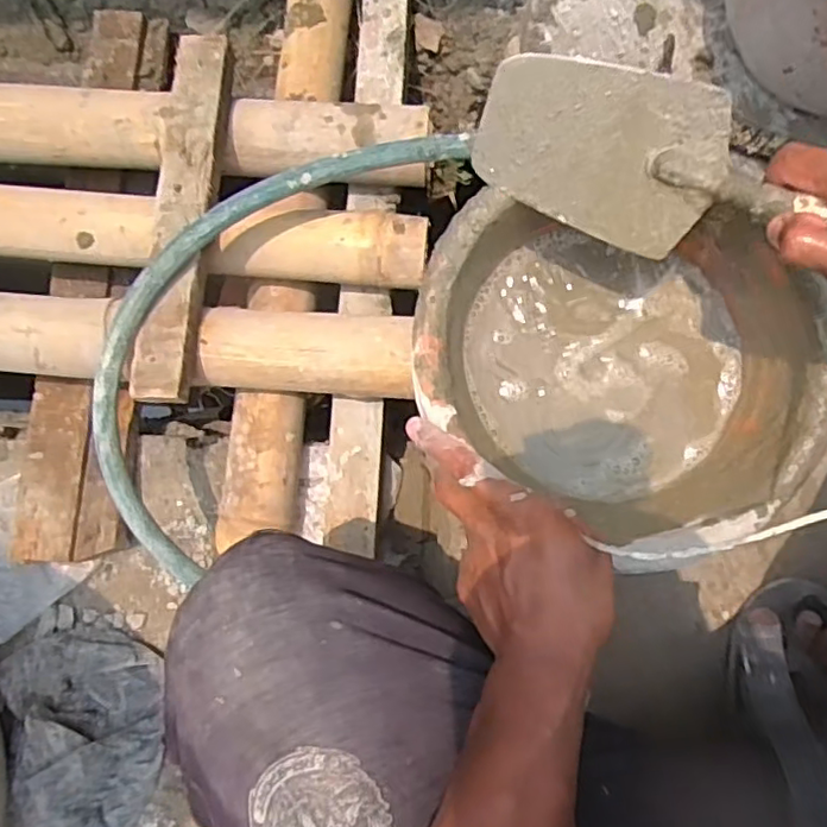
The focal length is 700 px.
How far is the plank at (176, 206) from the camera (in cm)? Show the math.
Opposite edges: (204, 34), (159, 402)
Real span ≈ 30.8 cm
Span in the image = sqrt((204 - 159)^2 + (402 - 34)^2) = 371 px
Depth = focal length * real span / span in the image = 700 * 30.8 / 371 = 58.1 cm
